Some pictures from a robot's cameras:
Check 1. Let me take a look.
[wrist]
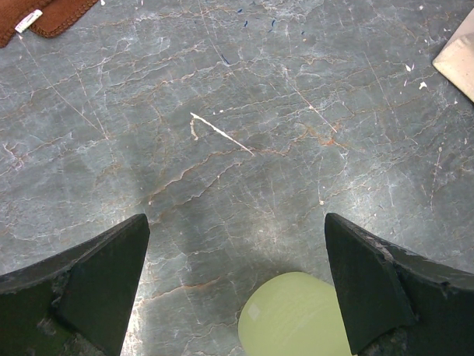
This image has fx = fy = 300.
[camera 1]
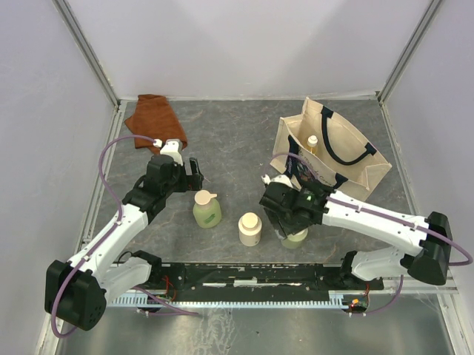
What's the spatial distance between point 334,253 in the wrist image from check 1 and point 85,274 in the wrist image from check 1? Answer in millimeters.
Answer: They're about 98 mm apart.
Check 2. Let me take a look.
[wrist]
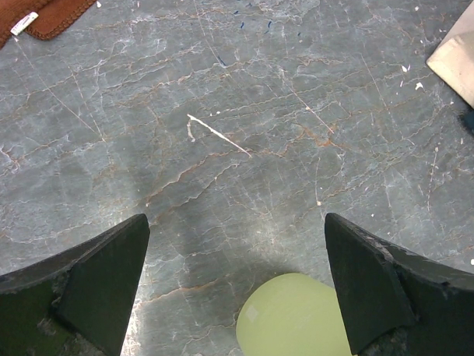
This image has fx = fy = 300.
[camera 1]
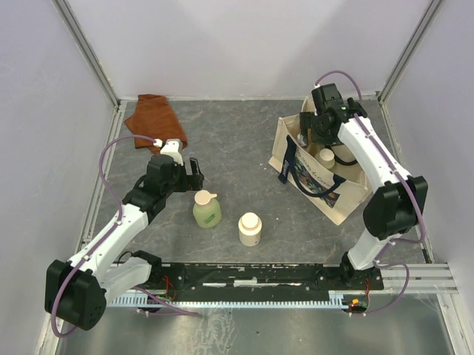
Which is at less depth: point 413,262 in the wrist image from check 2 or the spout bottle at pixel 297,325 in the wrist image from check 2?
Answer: It looks like point 413,262 in the wrist image from check 2 is nearer.
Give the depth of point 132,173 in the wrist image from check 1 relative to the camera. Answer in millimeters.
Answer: Looks like 258 mm.
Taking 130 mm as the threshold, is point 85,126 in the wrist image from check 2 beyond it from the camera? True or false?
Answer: true
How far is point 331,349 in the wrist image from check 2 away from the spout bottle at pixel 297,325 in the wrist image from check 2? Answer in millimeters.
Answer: About 31 mm.
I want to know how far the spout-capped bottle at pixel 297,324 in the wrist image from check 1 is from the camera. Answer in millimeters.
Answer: Its depth is about 187 mm.
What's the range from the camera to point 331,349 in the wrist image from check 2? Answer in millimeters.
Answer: Estimated at 157 mm.
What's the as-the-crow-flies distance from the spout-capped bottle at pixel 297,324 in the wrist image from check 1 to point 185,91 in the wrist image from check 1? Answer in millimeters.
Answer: It's about 208 mm.
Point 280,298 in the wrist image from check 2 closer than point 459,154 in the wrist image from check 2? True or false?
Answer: true
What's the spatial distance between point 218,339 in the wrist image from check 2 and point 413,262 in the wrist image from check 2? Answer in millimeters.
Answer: Somewhere around 222 mm.
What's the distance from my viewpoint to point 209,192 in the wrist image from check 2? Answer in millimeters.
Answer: 271 mm.
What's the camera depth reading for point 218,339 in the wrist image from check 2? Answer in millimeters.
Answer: 262 mm.
